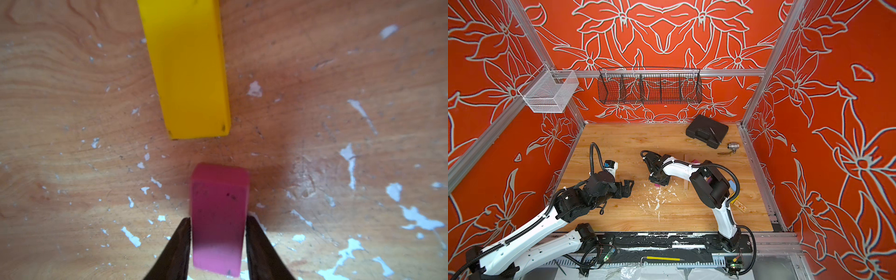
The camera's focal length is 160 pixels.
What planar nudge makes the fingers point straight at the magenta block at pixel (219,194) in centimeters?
0.1 cm to the left / 3.0 cm up

